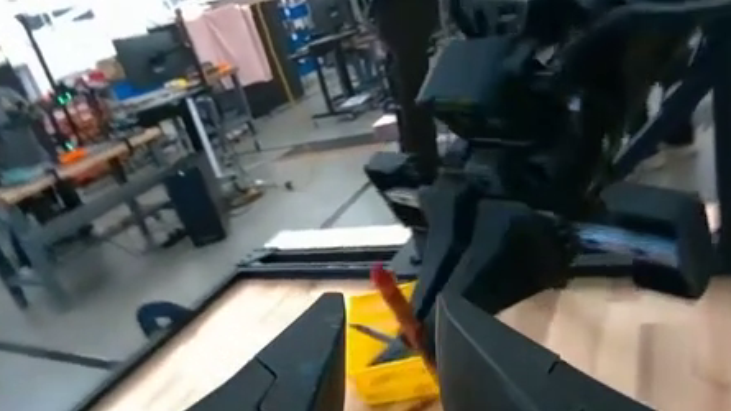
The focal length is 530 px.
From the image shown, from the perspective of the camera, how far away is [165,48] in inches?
180.30

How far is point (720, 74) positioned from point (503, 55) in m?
0.388

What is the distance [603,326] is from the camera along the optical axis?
0.570m

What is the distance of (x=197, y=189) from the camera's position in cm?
389.8

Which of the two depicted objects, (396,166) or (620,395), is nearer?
(620,395)

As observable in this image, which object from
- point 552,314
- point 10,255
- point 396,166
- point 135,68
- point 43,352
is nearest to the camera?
point 396,166

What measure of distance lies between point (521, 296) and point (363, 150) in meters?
4.953

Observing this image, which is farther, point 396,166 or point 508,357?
point 396,166

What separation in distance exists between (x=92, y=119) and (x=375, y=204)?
7.332 ft

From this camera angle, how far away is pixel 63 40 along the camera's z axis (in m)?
4.391

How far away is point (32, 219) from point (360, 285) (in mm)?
3373

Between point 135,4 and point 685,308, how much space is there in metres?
5.226

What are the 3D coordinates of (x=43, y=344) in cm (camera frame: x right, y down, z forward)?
(-192.7, 83.0, 306.2)

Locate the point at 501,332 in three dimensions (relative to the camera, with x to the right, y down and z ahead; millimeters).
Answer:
(22, 20, 85)

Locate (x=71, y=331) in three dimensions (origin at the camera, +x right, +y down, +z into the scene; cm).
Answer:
(-179.8, 76.8, 314.2)

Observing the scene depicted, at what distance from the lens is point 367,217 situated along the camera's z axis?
3514 mm

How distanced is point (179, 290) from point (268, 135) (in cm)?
310.7

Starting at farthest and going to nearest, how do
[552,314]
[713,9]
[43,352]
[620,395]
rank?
[43,352] > [552,314] > [713,9] > [620,395]

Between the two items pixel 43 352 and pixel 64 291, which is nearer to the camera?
pixel 43 352

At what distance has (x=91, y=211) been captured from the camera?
358.5 cm

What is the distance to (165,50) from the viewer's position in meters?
4.581

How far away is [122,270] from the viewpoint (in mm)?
3903

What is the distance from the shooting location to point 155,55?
4521 millimetres
